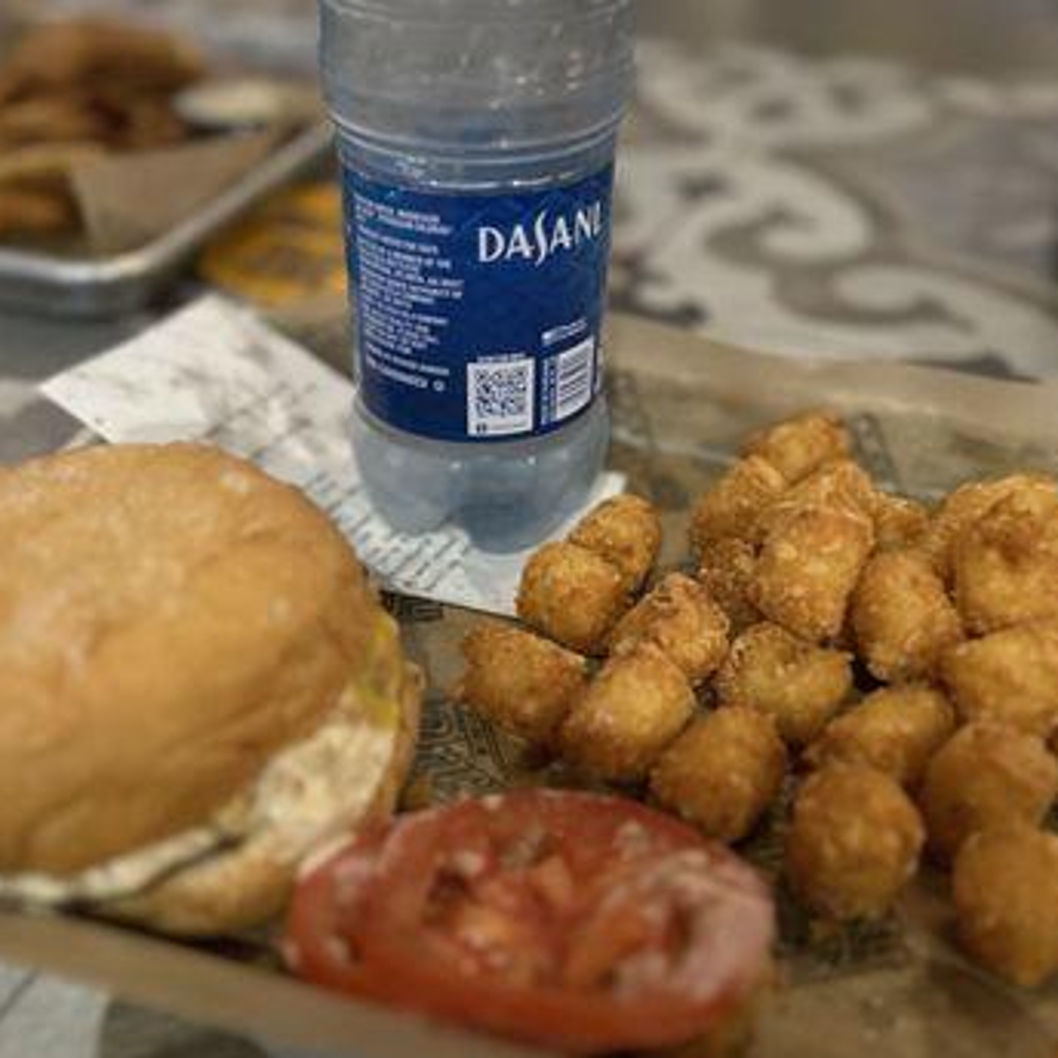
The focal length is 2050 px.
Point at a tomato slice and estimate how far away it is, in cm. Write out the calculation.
Pixel: (539, 921)
Edges: (293, 908), (773, 933)
Size in the image = √((773 - 293)² + (933 - 908)²) = 481 px
Real size ≈ 8.8 cm
Distance from the camera = focal length × real size / size in the image = 2050 × 8.8 / 481 = 37.5 cm
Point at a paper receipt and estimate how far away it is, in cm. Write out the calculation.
Pixel: (281, 438)
Edges: (121, 346), (515, 579)
Size in the image = √((515 - 121)² + (579 - 346)²) = 458 px
Real size ≈ 12.1 cm
Distance from the camera = focal length × real size / size in the image = 2050 × 12.1 / 458 = 54.2 cm
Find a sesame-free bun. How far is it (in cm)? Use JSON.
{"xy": [84, 653], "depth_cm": 37.8}
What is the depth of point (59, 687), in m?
0.375
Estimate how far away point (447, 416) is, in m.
0.487
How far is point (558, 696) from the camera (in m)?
0.449
